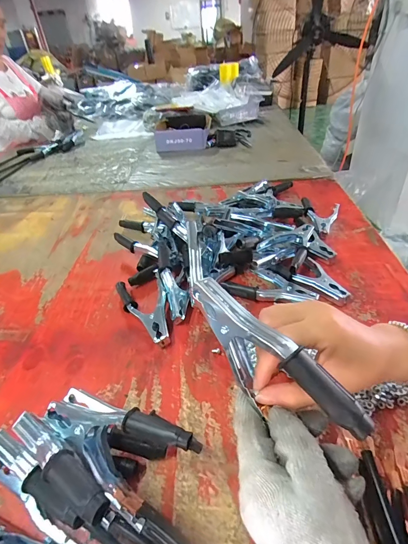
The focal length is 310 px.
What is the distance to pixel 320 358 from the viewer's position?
22.9 cm

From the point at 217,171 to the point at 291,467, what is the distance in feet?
2.886

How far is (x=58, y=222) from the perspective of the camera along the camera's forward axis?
77.2 cm

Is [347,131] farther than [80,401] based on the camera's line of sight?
Yes

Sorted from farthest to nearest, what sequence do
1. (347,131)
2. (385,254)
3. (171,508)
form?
(347,131)
(385,254)
(171,508)

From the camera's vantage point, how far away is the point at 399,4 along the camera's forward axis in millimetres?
1366

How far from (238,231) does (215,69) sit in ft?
7.219

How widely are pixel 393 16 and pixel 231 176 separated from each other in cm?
136.2

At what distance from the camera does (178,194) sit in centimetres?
86.1

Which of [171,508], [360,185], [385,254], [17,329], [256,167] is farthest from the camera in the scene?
[360,185]

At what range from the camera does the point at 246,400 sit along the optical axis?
0.792 feet

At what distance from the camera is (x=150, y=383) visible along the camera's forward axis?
15.48 inches

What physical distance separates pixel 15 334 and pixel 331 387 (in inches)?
18.68

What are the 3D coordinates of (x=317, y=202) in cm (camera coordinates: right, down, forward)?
(28.5, -17.6, 77.3)

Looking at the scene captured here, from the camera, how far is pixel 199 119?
132.3 cm

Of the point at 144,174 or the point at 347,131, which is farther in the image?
the point at 347,131

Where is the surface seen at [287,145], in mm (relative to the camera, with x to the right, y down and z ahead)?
(308, -468, 1133)

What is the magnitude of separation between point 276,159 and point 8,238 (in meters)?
0.807

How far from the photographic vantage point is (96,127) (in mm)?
1645

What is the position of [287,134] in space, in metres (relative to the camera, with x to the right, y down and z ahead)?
(0.345, -0.566, 1.262)

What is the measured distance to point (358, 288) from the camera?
501mm

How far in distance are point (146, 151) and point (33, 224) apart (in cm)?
56.7

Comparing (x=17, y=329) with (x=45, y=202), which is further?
(x=45, y=202)
